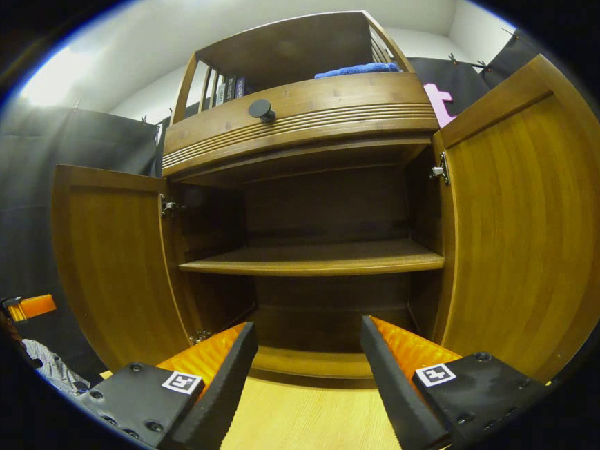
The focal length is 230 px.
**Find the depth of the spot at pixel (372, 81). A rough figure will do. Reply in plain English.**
The depth of the spot at pixel (372, 81) is 31 cm.

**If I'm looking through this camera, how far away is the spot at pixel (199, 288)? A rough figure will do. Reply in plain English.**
The depth of the spot at pixel (199, 288) is 49 cm.

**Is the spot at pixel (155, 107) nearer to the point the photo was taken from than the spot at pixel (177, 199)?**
No.

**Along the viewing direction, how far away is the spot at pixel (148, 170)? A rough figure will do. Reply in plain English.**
The camera depth at the spot at pixel (148, 170) is 106 cm.

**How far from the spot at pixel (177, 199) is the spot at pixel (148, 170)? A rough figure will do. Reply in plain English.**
The distance separating the spot at pixel (148, 170) and the spot at pixel (177, 199) is roughly 91 cm.

